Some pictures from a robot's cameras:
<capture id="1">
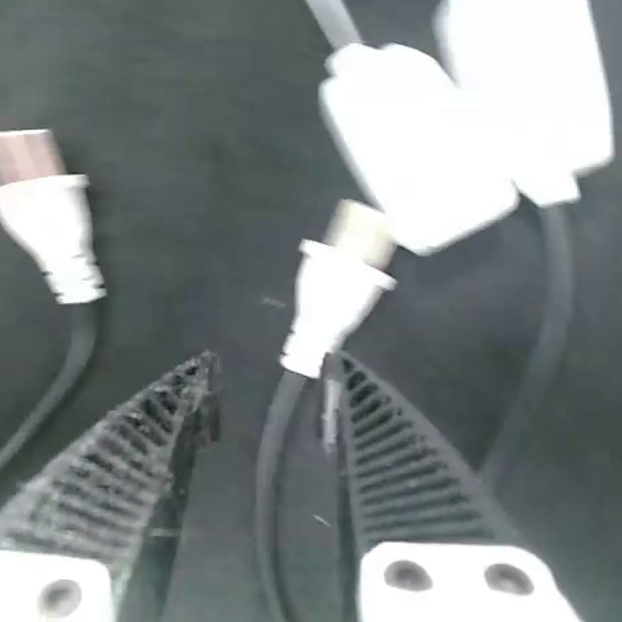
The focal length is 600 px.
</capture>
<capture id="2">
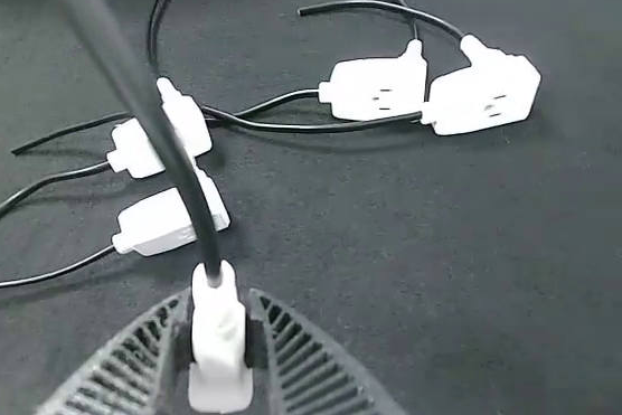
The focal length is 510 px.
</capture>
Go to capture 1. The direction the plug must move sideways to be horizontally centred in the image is right.
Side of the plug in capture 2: left.
